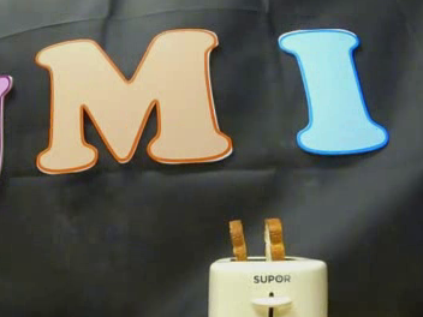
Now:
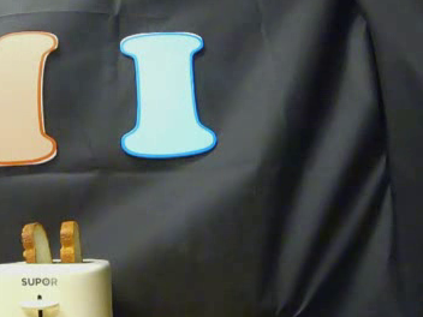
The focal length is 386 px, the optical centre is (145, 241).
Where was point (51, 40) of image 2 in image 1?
[210, 37]
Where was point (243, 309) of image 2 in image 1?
[416, 304]
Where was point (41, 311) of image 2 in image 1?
[272, 309]
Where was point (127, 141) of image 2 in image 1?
[303, 137]
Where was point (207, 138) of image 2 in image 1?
[379, 134]
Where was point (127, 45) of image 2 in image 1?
[286, 42]
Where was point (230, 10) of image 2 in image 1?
[373, 6]
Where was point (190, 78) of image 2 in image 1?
[353, 75]
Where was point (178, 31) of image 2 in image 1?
[331, 28]
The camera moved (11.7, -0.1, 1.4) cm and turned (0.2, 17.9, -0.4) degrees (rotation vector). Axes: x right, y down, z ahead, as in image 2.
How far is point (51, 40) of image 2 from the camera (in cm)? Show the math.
Match in image 1: (210, 37)
Lens distortion: too large to triangulate
Depth ≈ 70.2 cm
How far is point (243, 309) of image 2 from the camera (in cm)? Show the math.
Match in image 1: (416, 304)
Lens distortion: too large to triangulate
Depth ≈ 70.3 cm
